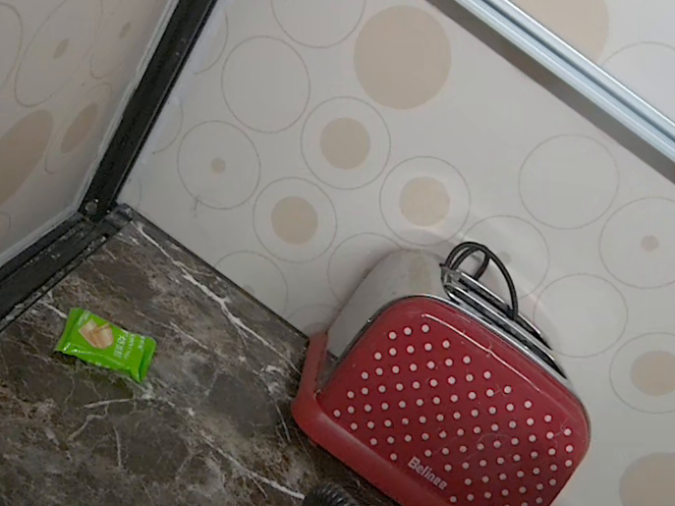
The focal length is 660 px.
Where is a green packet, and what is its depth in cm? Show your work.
Pixel: (97, 339)
Endpoints: (64, 328), (151, 361)
Size in pixels = √((151 − 64)² + (361 − 328)²) = 93 px
Physical size ≈ 8.1 cm
Distance = focal length × physical size ÷ size in pixels = 660 × 8.1 ÷ 93 = 57.5 cm
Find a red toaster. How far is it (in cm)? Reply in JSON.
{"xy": [438, 400], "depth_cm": 63.0}
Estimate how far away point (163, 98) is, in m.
0.766
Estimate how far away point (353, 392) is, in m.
0.639
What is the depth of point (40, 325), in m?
0.585
